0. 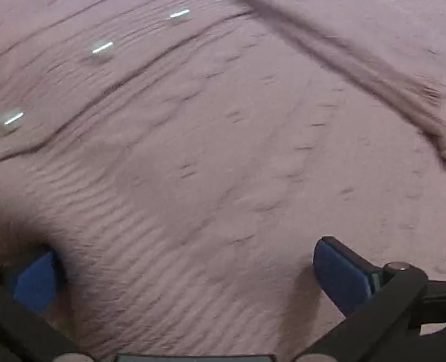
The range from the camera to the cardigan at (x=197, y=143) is 19.8cm.
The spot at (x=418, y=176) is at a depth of 24.9cm.
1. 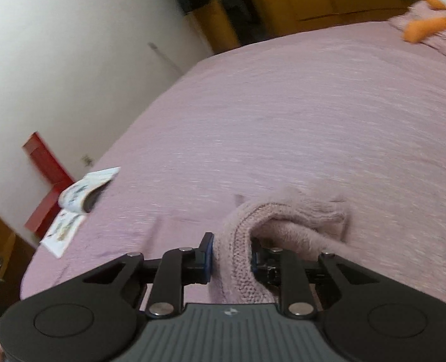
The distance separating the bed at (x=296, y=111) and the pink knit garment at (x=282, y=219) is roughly 46.9cm.
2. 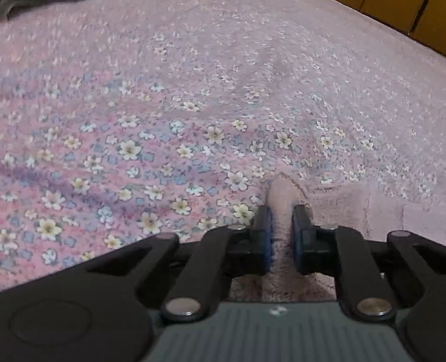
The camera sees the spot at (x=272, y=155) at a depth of 20.7cm.
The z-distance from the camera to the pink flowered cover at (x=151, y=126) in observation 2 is 19.7cm.
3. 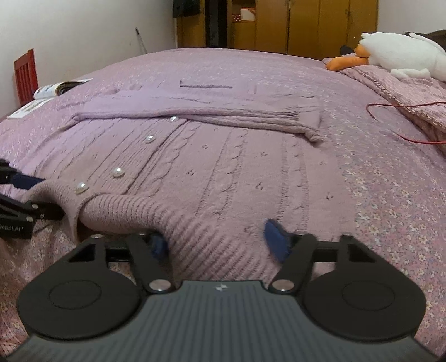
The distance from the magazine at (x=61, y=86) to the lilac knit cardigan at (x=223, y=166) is 74.2cm.
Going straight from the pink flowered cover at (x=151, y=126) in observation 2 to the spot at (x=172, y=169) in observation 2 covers 3.7cm.
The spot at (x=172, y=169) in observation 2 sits 17.7cm from the camera.
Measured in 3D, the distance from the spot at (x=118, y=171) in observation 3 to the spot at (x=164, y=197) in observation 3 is 7.1cm.
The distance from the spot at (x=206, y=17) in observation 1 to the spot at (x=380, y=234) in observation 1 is 325.9cm.
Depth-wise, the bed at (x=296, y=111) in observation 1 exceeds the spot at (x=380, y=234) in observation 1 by 28.7cm.
